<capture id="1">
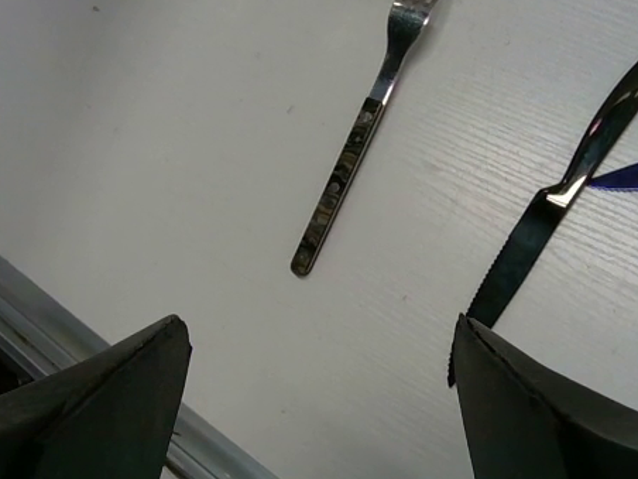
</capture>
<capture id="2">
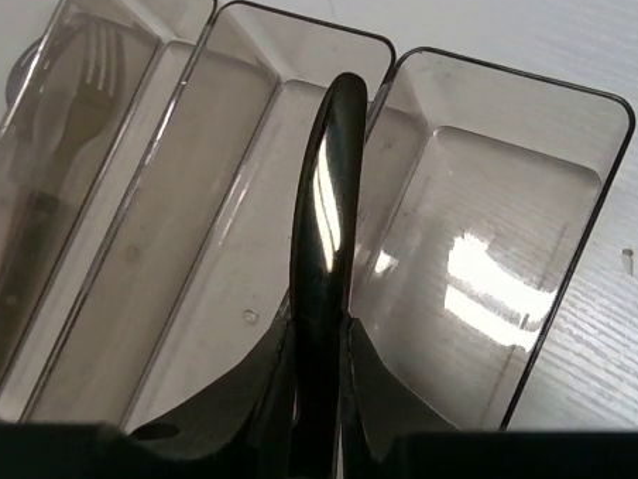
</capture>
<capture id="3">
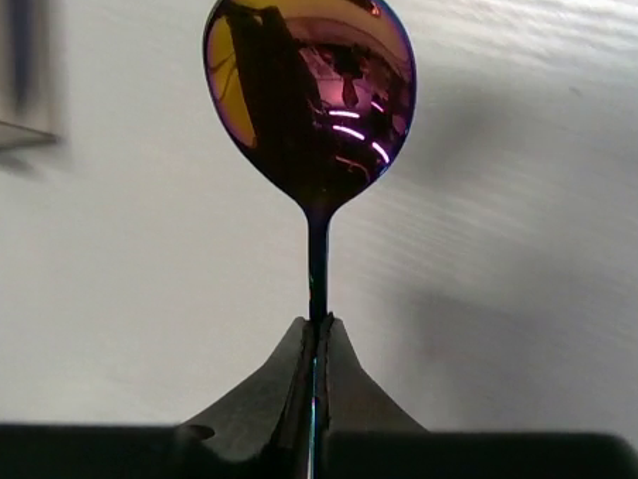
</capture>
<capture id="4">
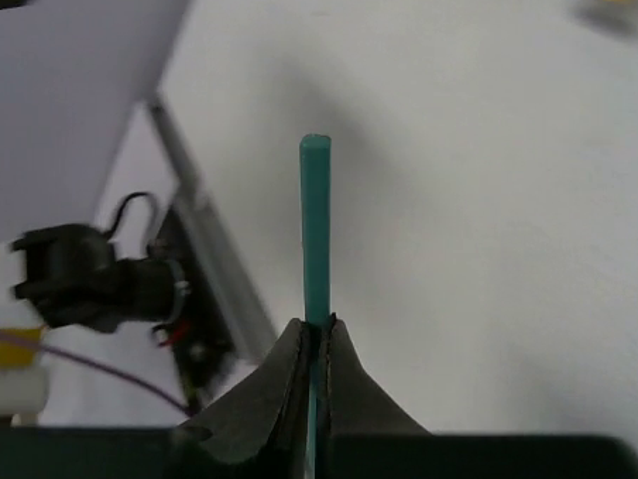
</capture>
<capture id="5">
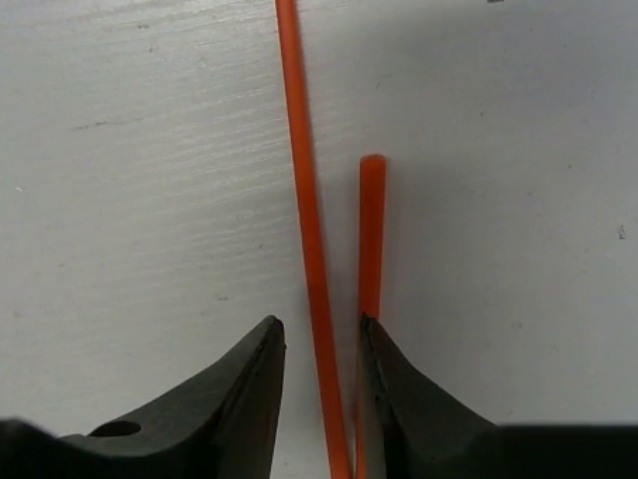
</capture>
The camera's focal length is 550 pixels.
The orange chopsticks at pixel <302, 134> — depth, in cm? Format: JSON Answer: {"answer_cm": 14.8}
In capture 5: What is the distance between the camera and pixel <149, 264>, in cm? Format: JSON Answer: {"answer_cm": 16.7}
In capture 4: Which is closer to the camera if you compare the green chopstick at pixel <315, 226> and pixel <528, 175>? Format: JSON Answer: {"answer": "green chopstick at pixel <315, 226>"}
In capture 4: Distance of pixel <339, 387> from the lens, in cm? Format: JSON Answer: {"answer_cm": 9.3}
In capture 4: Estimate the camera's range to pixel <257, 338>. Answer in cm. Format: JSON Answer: {"answer_cm": 47.2}
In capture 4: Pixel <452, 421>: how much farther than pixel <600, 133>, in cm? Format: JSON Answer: {"answer_cm": 4.4}
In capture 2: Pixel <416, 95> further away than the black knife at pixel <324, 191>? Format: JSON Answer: {"answer": true}
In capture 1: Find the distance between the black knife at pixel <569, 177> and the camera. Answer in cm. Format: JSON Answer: {"answer_cm": 29.2}
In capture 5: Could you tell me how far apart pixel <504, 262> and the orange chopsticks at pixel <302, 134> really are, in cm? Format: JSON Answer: {"answer_cm": 6.9}
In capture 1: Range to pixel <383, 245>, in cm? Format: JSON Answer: {"answer_cm": 32.9}
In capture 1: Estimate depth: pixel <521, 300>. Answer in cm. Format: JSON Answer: {"answer_cm": 29.4}
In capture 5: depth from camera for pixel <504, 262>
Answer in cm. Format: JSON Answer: {"answer_cm": 16.0}
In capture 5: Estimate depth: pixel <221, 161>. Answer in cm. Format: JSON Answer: {"answer_cm": 15.3}
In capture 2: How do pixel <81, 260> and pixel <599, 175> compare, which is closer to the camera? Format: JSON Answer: {"answer": "pixel <599, 175>"}
